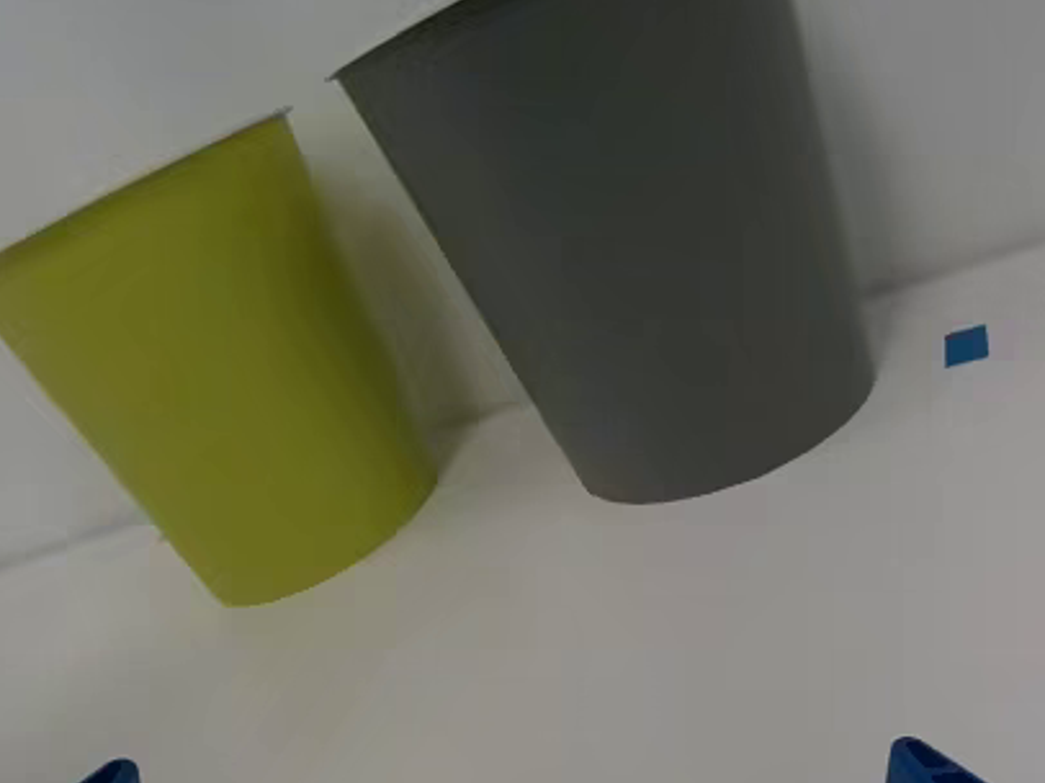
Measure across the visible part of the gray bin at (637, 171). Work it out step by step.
True span ≈ 16.5 cm
Edges: (476, 303), (819, 131)
Span in the image = sqrt((819 - 476)^2 + (303 - 131)^2) = 384 px
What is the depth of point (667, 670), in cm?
36.0
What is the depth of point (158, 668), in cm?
56.2
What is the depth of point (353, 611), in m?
0.518
